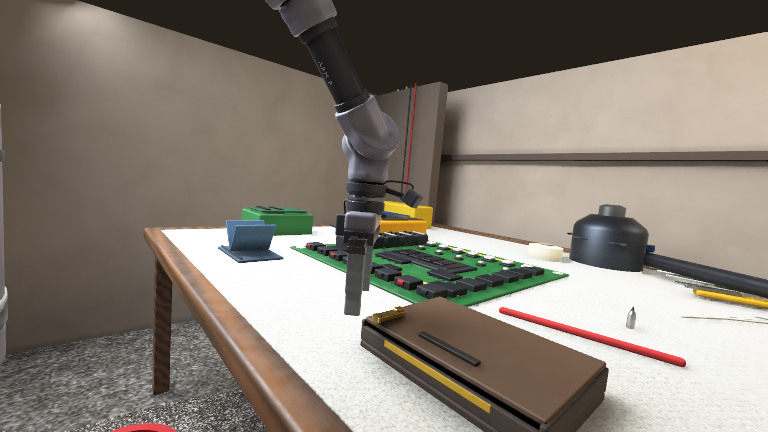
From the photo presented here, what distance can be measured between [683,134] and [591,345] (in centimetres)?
159.3

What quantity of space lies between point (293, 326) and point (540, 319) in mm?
505

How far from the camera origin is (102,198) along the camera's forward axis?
1.84 metres

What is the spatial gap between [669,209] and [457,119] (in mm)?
1476

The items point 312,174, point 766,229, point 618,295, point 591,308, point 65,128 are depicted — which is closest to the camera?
point 591,308

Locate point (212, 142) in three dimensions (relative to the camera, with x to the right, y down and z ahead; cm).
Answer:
(-111.5, -47.8, 215.8)

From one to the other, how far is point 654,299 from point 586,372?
0.78 metres

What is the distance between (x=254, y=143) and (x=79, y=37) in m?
0.99

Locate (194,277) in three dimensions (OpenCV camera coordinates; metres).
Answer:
(-0.473, 0.154, 0.829)

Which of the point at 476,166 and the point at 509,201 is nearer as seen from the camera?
the point at 509,201

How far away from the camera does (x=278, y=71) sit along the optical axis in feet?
7.80

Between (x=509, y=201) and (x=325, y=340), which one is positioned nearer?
(x=325, y=340)

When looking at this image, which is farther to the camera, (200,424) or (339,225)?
(200,424)

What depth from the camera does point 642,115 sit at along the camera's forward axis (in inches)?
68.45

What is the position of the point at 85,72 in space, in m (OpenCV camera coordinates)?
(-1.554, -0.747, 1.728)

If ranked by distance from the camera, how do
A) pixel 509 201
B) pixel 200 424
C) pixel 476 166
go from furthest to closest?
pixel 476 166 → pixel 509 201 → pixel 200 424

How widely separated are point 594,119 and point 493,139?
0.64 meters

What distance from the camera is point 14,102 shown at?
158.2cm

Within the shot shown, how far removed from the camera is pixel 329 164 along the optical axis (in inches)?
108.23

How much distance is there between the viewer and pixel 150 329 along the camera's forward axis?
2048mm

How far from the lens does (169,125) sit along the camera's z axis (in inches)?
78.54

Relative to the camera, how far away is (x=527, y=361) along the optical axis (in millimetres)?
440

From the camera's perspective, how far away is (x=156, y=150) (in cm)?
196.9
